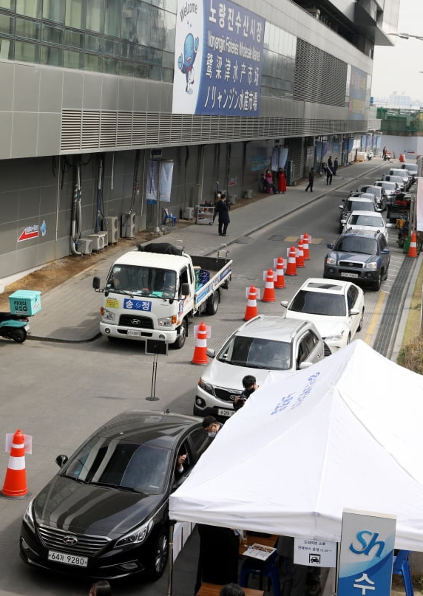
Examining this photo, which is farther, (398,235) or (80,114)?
(398,235)

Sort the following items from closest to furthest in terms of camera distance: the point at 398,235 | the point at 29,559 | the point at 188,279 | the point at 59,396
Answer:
the point at 29,559 < the point at 59,396 < the point at 188,279 < the point at 398,235

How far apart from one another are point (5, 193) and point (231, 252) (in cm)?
1185

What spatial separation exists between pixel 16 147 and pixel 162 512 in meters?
15.1

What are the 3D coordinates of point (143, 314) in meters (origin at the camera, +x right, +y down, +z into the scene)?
(-1.49, 0.36, 20.26)

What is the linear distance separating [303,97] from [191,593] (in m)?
57.5

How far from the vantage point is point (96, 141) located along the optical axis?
94.7 feet

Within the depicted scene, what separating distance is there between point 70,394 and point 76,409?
37.5 inches

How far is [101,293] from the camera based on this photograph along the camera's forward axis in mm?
26023

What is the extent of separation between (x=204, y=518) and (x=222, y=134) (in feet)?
122

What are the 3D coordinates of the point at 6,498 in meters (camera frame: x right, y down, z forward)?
(-2.71, 2.65, 12.20)

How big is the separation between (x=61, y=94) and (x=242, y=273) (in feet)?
28.5

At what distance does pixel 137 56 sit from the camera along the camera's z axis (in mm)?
32455

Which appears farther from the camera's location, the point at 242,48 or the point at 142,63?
the point at 242,48

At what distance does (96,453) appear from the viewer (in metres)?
11.2

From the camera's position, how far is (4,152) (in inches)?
895

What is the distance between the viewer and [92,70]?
93.5 ft

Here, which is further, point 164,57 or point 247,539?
point 164,57

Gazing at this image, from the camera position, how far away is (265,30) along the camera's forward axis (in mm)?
49953

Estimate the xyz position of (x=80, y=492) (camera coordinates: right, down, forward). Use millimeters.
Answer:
(-1489, 2218, 10536)

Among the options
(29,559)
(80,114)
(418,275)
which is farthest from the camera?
(418,275)

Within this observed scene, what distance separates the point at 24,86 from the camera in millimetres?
23482

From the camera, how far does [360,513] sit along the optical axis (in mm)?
7483
